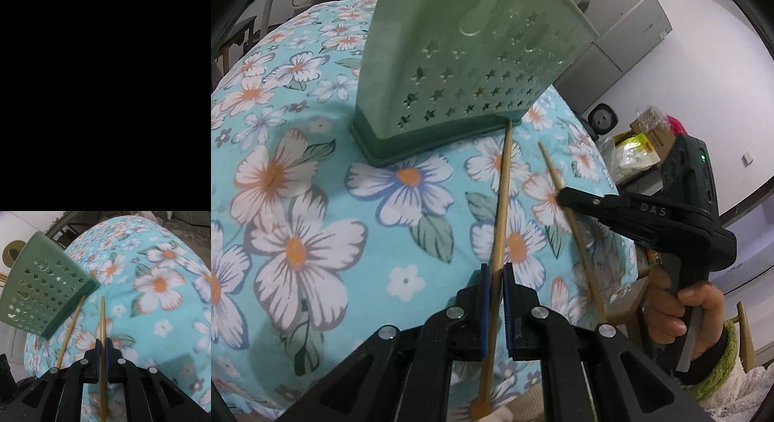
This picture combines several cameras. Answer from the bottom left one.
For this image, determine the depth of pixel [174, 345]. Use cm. Approximately 7.6 cm.
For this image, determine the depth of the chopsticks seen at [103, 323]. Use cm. Approximately 13.1 cm.
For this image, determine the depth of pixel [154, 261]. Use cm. Approximately 11.8 cm.
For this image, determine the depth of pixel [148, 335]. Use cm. Approximately 9.5 cm.
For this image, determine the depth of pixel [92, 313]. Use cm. Approximately 15.2 cm.
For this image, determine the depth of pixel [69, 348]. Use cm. Approximately 15.3 cm.
